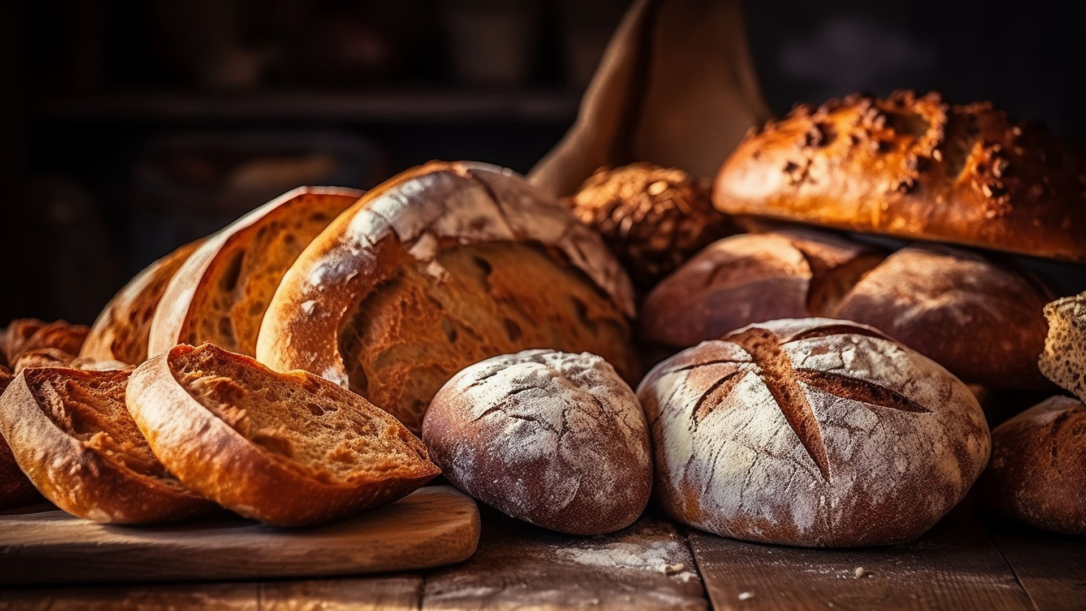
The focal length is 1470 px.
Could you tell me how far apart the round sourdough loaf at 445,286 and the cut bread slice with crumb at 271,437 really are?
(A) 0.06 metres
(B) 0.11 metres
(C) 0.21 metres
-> C
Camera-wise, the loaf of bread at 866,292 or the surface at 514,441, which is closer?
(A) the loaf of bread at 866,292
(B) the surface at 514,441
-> B
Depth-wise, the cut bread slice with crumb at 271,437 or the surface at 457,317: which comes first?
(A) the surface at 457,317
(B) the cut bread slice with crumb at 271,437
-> B
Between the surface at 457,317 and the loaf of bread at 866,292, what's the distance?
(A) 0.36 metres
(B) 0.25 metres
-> B
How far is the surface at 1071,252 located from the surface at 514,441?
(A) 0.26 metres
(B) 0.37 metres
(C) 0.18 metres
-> B
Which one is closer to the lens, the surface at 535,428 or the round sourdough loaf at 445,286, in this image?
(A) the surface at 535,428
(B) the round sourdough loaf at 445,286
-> A
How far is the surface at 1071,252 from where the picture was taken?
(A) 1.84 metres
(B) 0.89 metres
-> B
